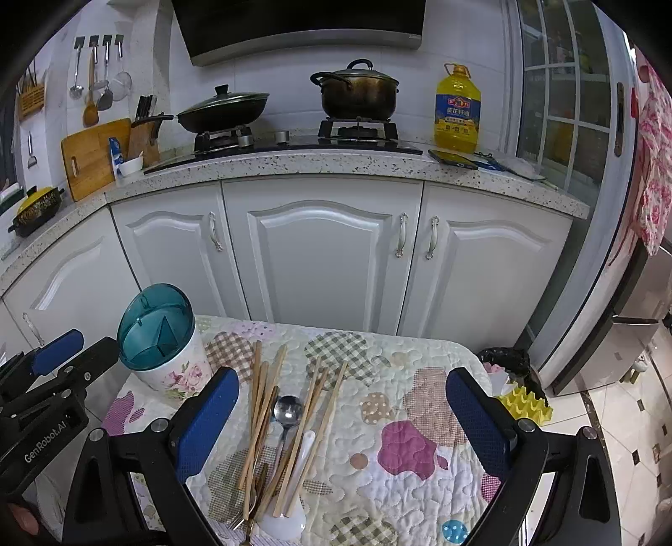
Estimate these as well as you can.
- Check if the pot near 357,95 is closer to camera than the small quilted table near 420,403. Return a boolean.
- False
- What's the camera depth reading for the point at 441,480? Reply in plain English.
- Maybe 23.1 centimetres.
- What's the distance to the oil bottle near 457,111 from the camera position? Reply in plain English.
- Roughly 64.2 centimetres from the viewpoint.
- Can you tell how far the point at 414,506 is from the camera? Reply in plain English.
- 21.0 centimetres or so.
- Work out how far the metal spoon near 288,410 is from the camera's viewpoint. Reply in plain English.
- It's roughly 29.8 centimetres from the lens.
